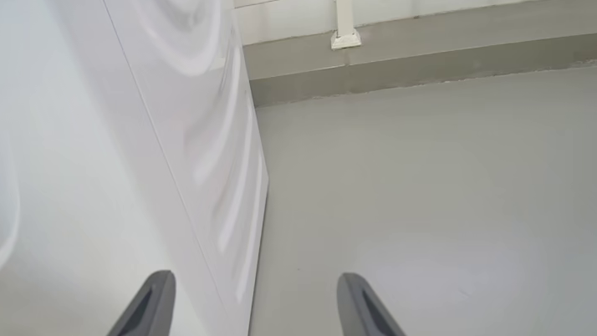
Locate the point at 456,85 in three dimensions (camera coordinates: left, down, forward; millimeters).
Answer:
(-268, -138, 765)

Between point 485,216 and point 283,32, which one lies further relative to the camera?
point 283,32

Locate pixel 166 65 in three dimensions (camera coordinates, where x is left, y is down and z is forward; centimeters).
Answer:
(8.6, -6.7, 26.9)

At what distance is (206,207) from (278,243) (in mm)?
225

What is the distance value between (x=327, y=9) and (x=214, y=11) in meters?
0.468

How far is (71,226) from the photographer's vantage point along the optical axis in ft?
0.773

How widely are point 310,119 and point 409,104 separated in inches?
6.54

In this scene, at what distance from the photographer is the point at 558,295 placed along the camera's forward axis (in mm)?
441

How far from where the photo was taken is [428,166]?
2.023 ft

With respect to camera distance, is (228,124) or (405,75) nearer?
(228,124)

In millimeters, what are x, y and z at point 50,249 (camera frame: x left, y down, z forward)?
(164, 53, 249)

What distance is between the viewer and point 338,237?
0.534 m

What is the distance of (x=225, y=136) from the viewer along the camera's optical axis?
0.399 meters

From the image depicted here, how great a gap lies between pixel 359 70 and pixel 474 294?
442 mm

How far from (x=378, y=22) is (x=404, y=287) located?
585mm

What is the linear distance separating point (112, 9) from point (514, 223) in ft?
1.616

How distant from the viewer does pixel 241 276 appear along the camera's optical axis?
1.372 ft

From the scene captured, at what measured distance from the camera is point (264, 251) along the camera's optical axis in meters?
0.529

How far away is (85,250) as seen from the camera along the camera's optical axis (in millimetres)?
247

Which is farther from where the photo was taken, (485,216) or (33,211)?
(485,216)

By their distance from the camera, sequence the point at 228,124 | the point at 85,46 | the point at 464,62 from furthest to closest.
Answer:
the point at 464,62
the point at 228,124
the point at 85,46

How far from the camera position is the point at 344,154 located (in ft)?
2.167

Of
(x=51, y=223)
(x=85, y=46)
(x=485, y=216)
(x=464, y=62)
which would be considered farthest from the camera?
(x=464, y=62)
